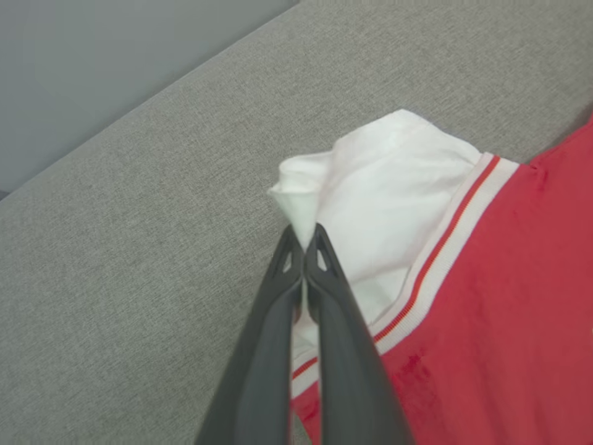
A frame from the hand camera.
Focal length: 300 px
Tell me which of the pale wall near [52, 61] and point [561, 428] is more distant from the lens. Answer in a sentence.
As for the pale wall near [52, 61] and point [561, 428], the farther away is the pale wall near [52, 61].
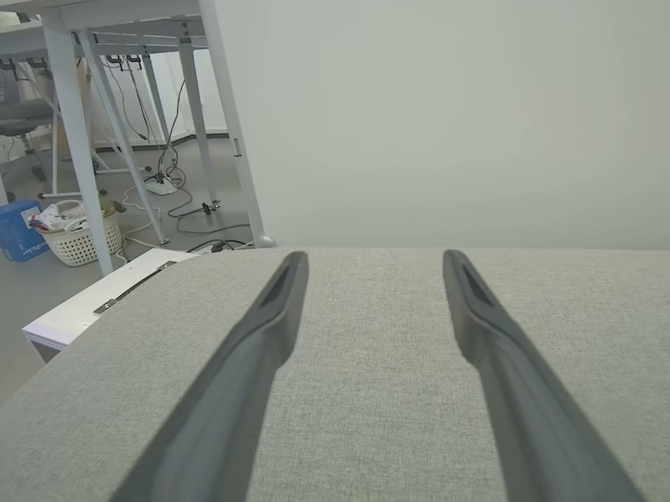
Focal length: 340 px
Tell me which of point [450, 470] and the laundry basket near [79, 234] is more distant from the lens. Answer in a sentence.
As for point [450, 470] and the laundry basket near [79, 234], the farther away is the laundry basket near [79, 234].
